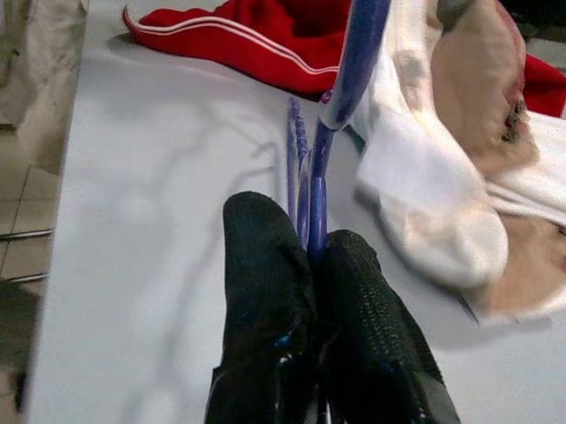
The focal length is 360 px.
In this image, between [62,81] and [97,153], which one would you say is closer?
[97,153]

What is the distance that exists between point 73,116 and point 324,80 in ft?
0.679

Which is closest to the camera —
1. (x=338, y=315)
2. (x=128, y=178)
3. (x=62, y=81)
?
(x=338, y=315)

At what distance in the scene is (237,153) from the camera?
263 millimetres

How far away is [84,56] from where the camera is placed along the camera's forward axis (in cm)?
30.3

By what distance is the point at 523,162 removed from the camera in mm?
229

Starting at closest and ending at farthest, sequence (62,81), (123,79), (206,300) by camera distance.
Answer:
(206,300) < (123,79) < (62,81)

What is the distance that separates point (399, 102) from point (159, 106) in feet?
0.583

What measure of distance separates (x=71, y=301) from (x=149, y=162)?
103mm

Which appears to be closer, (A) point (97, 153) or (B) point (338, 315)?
(B) point (338, 315)

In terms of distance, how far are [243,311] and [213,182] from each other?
182 millimetres

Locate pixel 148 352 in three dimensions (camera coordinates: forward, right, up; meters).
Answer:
(0.154, -0.057, -0.060)

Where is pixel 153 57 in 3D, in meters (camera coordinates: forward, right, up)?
(0.329, -0.118, 0.141)

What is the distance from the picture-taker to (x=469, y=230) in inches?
8.15

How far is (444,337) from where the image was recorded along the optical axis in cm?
19.5

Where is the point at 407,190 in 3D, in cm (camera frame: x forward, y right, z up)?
(22.8, 7.9, 1.3)

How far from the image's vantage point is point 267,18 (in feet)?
1.139

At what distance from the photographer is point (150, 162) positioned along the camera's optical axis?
23.5 centimetres

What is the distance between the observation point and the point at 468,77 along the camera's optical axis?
247 millimetres

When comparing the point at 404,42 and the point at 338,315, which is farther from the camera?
the point at 404,42

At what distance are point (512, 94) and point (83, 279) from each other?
0.879 ft

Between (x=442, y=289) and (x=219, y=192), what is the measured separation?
0.149 m

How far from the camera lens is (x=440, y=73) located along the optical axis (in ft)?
0.874
